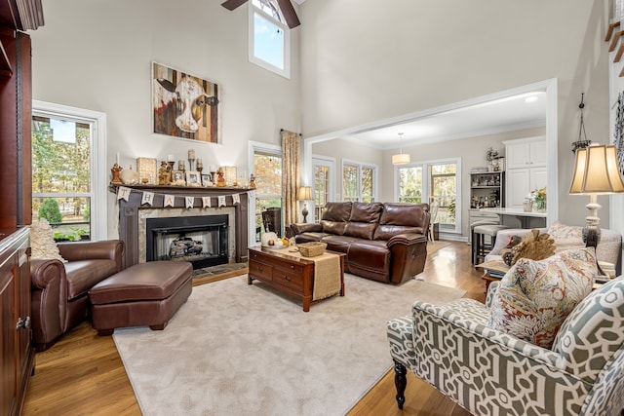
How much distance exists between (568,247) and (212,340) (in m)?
3.04

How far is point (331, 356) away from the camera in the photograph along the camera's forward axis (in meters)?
1.89

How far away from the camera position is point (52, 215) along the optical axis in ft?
10.6

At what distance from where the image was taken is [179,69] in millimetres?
4172

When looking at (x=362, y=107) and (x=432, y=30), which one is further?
(x=362, y=107)

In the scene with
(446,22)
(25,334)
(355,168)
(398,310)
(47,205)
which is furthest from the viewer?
(355,168)

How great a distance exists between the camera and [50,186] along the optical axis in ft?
10.5

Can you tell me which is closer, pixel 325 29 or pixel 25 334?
pixel 25 334

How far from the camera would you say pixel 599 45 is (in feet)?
9.08

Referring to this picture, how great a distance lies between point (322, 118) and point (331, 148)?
4.81ft

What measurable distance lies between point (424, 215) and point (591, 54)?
2345 mm

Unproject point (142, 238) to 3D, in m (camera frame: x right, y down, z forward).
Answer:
(-2.31, 0.41, 3.77)

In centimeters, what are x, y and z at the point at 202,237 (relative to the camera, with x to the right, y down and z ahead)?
(-180, 48, 453)

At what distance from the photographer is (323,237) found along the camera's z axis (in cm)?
431

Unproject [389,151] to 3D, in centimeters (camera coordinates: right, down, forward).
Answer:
(236, -172, 840)

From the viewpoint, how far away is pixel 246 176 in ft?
16.2

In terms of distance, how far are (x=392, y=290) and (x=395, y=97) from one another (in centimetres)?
297

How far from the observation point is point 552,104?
302 cm

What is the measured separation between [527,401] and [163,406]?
1.63 meters

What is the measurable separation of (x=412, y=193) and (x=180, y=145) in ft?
20.6

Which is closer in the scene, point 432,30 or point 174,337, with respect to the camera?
point 174,337

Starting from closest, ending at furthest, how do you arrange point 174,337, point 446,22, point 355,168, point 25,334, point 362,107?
point 25,334 < point 174,337 < point 446,22 < point 362,107 < point 355,168

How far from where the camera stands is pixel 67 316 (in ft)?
6.89
